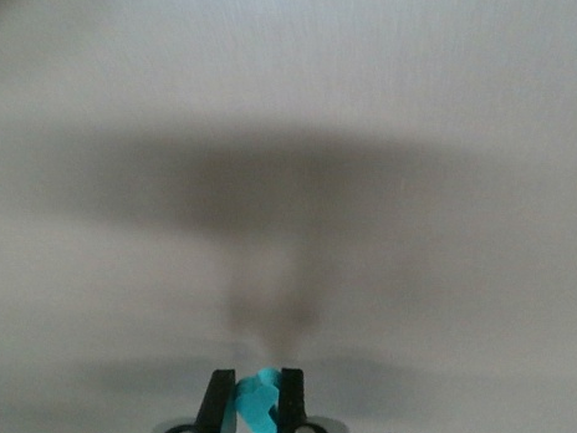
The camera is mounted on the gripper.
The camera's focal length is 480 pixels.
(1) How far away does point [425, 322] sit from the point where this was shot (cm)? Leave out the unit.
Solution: 16.8
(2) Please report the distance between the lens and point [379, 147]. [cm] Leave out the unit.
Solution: 14.9
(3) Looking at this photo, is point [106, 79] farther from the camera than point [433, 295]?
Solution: No
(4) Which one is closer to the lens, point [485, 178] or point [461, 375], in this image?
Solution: point [485, 178]
